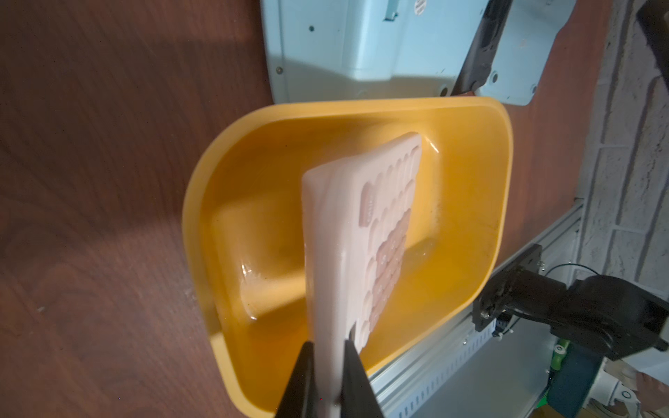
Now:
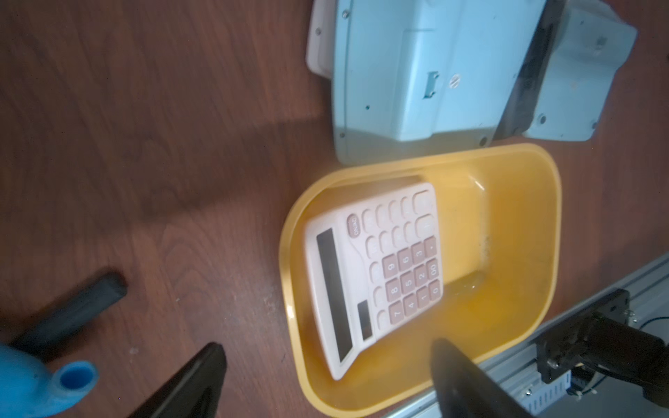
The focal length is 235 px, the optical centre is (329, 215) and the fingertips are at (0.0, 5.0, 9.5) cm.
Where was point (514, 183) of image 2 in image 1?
[469, 145]
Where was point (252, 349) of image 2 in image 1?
[175, 354]
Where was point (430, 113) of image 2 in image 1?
[390, 45]
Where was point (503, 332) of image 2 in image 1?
[451, 299]
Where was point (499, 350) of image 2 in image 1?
[448, 317]
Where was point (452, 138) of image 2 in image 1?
[413, 85]
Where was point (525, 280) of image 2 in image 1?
[472, 245]
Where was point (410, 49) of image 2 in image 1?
out of view
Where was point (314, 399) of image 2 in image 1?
[249, 408]
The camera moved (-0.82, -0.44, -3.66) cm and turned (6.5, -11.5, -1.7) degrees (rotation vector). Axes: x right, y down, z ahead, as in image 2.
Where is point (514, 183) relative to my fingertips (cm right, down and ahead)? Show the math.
Match in image 1: (469, 145)
Lens distortion: small
With the camera's turn undone = (469, 145) rotated by (-6.5, 11.5, 1.7) degrees = (539, 170)
Parallax in x = 539 − 514 = 25 px
Pixels from centre = 539 − 329 = 210 px
Depth = (focal length × move right − pixels from centre × move ahead) ÷ parallax = (235 × (-0.82) − 210 × (-3.66)) ÷ 25 = (-192.7 − (-768.6)) ÷ 25 = 575.9 ÷ 25 = 23.0 cm
Right of the camera ≈ 18.2 cm
Down from the camera ≈ -2.9 cm
From the fingertips = (right, down, depth) − fingertips = (18.2, -2.9, 23.0) − (0.0, 5.0, 9.5) = (18.2, -7.9, 13.5) cm
Between the fingers? no
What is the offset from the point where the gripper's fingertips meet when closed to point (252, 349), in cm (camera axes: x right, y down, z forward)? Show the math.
Match in image 1: (175, 354)
Lens distortion: small
With the camera's turn undone = (175, 354) rotated by (-6.5, 11.5, 1.7) degrees = (223, 371)
Parallax in x = 223 − 252 = -29 px
Pixels from centre = 223 − 329 = -106 px
Depth = (focal length × move right − pixels from centre × move ahead) ÷ parallax = (235 × (-0.82) − (-106) × (-3.66)) ÷ (-29) = (-192.7 − 387.96) ÷ (-29) = -580.66 ÷ (-29) = 20.0 cm
Right of the camera ≈ -6.5 cm
Down from the camera ≈ 10.7 cm
From the fingertips = (right, down, depth) − fingertips = (-6.5, 10.7, 20.0) − (0.0, 5.0, 9.5) = (-6.5, 5.7, 10.5) cm
Between the fingers? no
